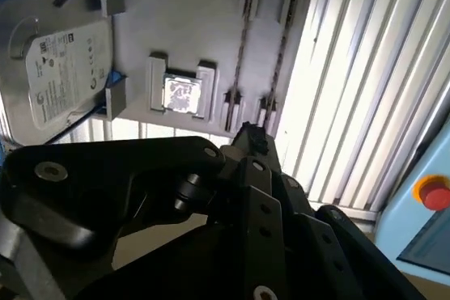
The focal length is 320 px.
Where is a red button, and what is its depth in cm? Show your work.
Position in the image: (437, 197)
Edge pixels: (427, 184), (445, 208)
Size in the image = sqrt((445 - 427)**2 + (208 - 184)**2) = 30 px
Real size ~ 3.0 cm
Depth = focal length * real size / size in the image = 320 * 3.0 / 30 = 32.0 cm
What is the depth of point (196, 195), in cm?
10.7
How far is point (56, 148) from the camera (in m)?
0.078
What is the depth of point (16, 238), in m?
0.068
